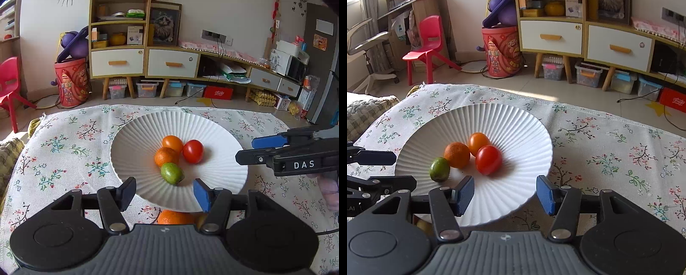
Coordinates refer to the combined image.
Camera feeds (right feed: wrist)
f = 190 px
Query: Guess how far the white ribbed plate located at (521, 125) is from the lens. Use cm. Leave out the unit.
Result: 27.3
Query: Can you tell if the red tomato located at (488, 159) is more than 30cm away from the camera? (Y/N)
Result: N
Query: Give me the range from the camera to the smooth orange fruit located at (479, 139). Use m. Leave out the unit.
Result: 0.256
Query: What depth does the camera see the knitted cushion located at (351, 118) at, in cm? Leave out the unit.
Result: 33.8
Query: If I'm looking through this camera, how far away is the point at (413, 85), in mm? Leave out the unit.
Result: 1325
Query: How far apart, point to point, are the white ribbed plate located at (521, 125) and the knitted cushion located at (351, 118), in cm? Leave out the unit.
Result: 42.4
